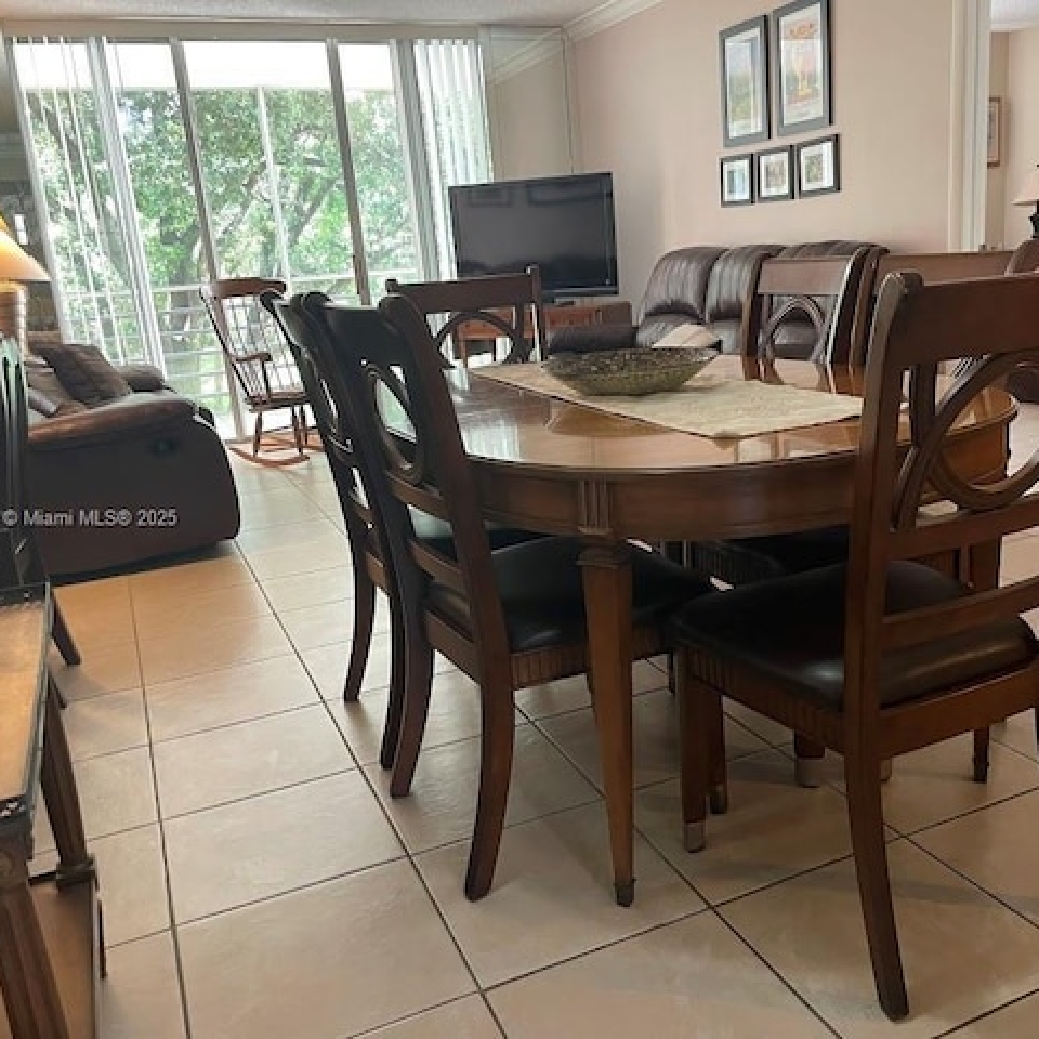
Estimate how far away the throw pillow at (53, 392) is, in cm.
425.8
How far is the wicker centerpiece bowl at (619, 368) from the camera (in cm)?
200.6
